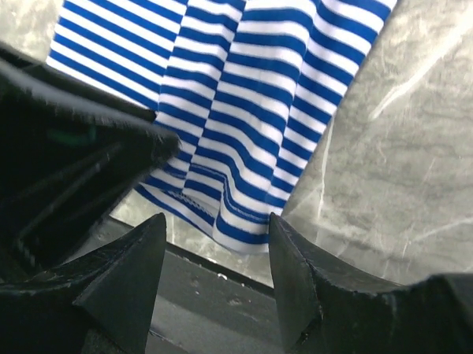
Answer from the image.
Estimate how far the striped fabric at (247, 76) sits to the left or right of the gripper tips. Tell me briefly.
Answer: 0.014m to the right.
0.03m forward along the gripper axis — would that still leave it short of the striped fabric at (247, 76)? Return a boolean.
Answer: true
